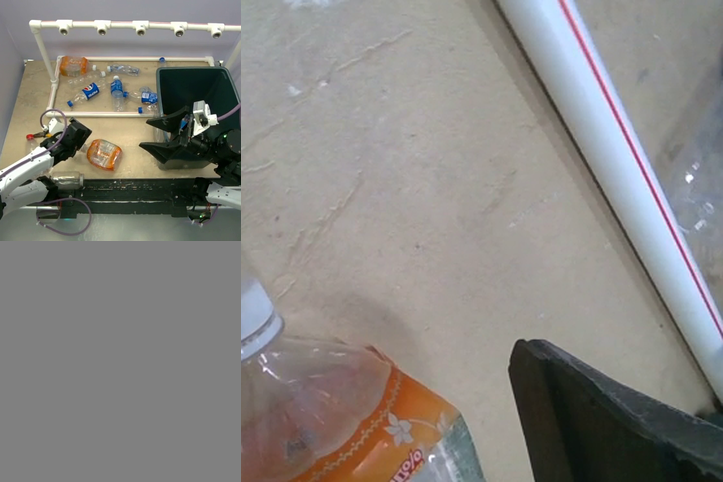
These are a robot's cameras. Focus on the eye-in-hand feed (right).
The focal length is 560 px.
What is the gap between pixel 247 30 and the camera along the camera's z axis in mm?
174

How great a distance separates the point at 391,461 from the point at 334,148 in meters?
0.113

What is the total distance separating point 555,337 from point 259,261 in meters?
0.175

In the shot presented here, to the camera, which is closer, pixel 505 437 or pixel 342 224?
pixel 342 224

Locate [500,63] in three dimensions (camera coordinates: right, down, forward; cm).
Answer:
(0.7, -7.6, 24.9)

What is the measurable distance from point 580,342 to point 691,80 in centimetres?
16.1

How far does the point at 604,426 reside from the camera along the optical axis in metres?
0.097

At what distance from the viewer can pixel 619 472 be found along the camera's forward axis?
9.1cm

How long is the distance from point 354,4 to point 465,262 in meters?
0.119

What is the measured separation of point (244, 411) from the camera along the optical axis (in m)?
0.187

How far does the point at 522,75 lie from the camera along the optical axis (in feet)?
0.847

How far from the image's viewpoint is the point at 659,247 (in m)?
0.320

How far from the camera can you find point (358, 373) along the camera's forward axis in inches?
7.68

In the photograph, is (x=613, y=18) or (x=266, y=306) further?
(x=613, y=18)

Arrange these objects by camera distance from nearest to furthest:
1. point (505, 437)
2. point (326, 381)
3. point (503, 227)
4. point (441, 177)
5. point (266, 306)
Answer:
point (266, 306)
point (326, 381)
point (441, 177)
point (503, 227)
point (505, 437)

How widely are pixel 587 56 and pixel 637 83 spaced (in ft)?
0.261

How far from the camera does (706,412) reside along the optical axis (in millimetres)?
446

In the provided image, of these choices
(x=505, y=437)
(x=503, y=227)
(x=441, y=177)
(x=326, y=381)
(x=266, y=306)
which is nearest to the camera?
(x=266, y=306)

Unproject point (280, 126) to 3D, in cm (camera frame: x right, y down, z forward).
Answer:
(-7.1, -4.0, 18.8)

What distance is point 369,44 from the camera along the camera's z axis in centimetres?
20.5

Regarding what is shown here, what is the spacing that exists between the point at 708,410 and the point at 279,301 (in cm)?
35.9

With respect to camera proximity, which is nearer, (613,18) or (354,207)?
(354,207)

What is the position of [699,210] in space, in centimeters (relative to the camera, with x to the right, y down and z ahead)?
(12.1, -1.7, 34.6)
